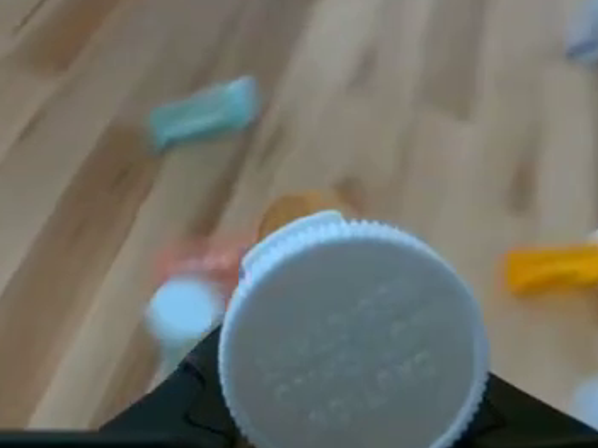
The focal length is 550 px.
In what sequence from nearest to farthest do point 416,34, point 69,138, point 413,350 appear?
point 413,350, point 69,138, point 416,34

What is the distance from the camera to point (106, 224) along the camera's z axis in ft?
0.972

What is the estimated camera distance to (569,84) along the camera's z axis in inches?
16.49

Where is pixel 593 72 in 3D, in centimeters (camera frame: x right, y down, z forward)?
(22.4, -11.6, 43.2)

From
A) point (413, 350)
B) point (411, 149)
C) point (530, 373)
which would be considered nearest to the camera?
point (413, 350)

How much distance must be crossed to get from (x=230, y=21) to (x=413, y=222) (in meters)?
0.195

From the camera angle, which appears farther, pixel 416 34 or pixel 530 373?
pixel 416 34

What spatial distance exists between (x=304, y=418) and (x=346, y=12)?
1.330 feet

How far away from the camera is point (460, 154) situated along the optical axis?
0.366m

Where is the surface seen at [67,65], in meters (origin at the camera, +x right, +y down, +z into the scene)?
(-0.150, -0.102, 0.348)

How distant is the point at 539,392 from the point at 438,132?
0.172 meters

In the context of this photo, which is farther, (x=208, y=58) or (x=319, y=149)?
(x=208, y=58)

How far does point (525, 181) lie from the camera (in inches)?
14.29

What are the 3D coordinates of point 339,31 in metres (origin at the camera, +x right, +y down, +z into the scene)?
(0.029, -0.141, 0.407)

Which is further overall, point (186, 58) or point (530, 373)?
point (186, 58)

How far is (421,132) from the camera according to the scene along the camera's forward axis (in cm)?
37.0

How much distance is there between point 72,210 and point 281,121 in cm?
13.9

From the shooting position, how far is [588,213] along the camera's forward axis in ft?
1.176

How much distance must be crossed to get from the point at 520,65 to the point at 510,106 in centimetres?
4.7

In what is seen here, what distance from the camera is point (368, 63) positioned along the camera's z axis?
39.4 centimetres

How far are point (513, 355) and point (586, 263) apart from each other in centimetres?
7.0

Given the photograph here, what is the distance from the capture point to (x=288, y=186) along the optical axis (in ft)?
1.080

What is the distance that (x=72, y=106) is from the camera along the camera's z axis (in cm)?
33.2
